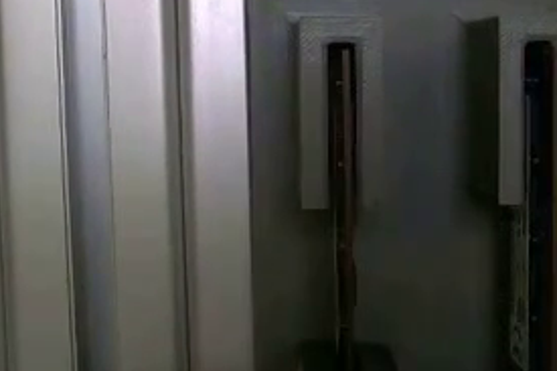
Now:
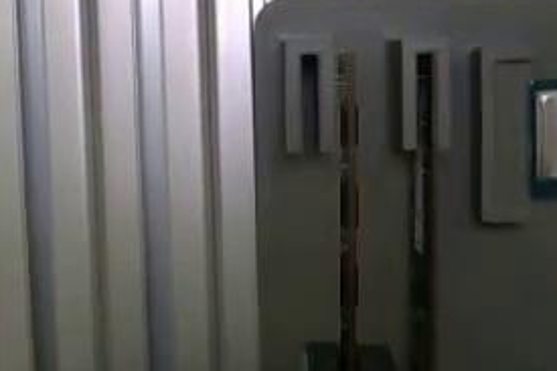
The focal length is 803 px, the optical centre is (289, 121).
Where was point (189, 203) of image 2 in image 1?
[146, 277]
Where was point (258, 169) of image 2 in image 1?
[255, 224]
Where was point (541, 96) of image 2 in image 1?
out of view
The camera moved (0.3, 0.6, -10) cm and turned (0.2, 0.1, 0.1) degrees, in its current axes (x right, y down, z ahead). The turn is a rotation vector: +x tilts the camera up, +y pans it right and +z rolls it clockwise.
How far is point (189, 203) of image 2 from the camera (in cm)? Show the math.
Same point in image 1: (146, 277)
Lens distortion: small
With the camera's turn undone = (146, 277) rotated by (-0.2, -0.1, -0.1) degrees = (145, 280)
Disparity in y = 280 - 203 = 77 px
Pixels from centre = 280 - 121 = 159 px
Depth = (focal length * move down - pixels from centre * move ahead) / disparity = (803 * 0.6 - 159 * (-10)) / 77 = (481.8 - (-1590)) / 77 = 2071.8 / 77 = 26.9 cm
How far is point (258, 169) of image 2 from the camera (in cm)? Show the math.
Same point in image 1: (255, 224)
Lens distortion: small
With the camera's turn undone = (255, 224) rotated by (-0.2, -0.1, -0.1) degrees = (254, 227)
Disparity in y = 227 - 169 = 58 px
Pixels from centre = 227 - 121 = 106 px
Depth = (focal length * move down - pixels from centre * move ahead) / disparity = (803 * 0.6 - 106 * (-10)) / 58 = (481.8 - (-1060)) / 58 = 1541.8 / 58 = 26.6 cm
